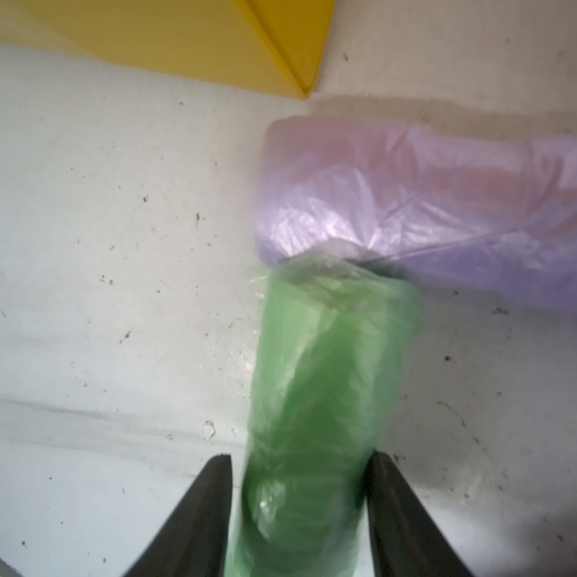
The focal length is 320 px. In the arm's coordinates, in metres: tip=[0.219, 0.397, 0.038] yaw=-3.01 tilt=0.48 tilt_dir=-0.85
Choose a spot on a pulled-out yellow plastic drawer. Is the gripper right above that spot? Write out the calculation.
Pulled-out yellow plastic drawer: at (252, 44)
Going straight down, the gripper lands at: (300, 472)
Error right in the picture: about -0.007 m
Error up in the picture: about 0.103 m
Picture right, in the arm's axes = (cos(yaw), sin(yaw)) = (cos(-3.01), sin(-3.01)) = (-0.991, -0.131)
Picture up, in the arm's axes = (-sin(yaw), cos(yaw)) = (0.131, -0.991)
Move = error right * picture right + error up * picture up = -0.007 * (-0.991, -0.131) + 0.103 * (0.131, -0.991) = (0.020, -0.101) m
Target = tip + move = (0.219, 0.397) + (0.020, -0.101) = (0.239, 0.296) m
Length of the move = sqrt(0.020^2 + (-0.101)^2) = 0.103 m
Lined up (within 0.02 m)? 0.103 >= 0.02, so no
